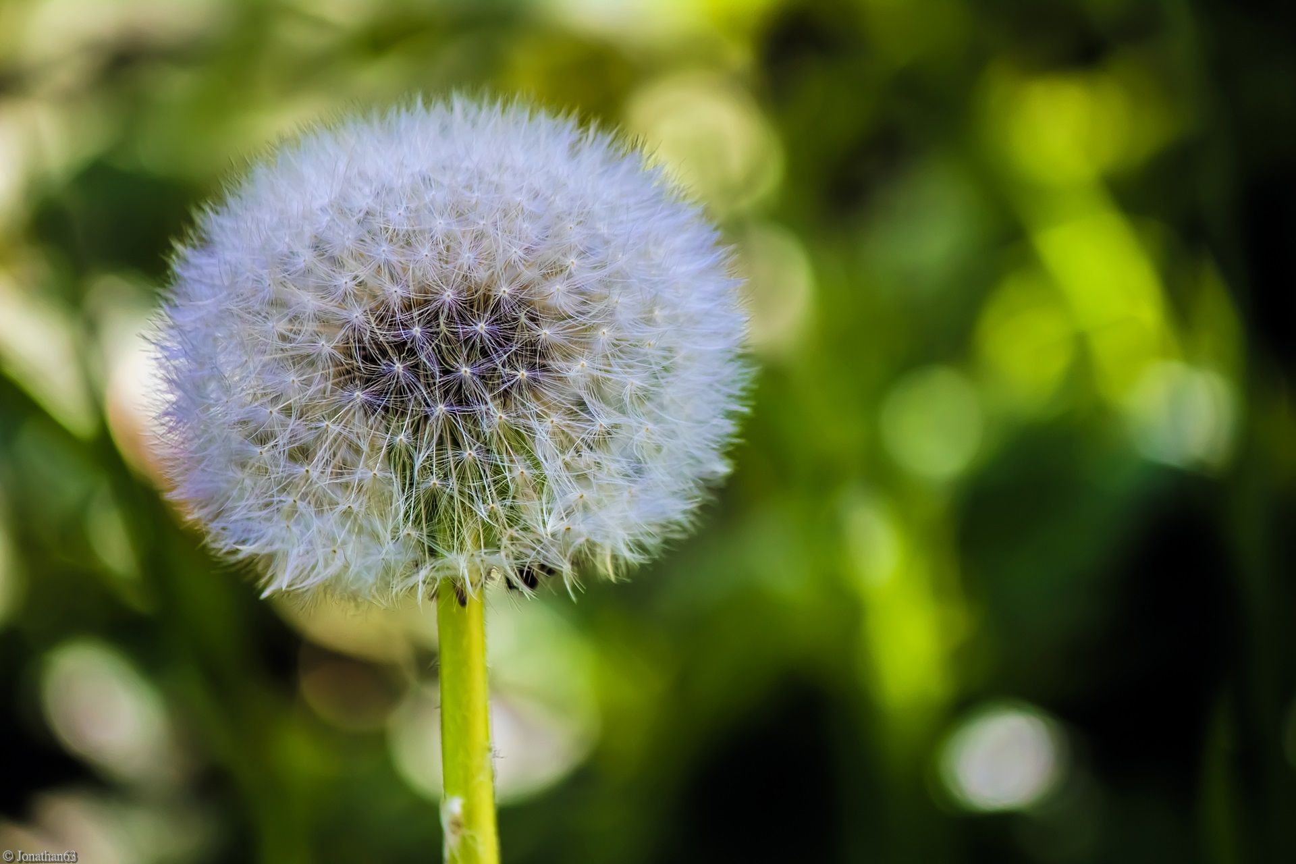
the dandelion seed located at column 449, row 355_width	5 cm
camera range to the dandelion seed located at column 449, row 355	13 cm
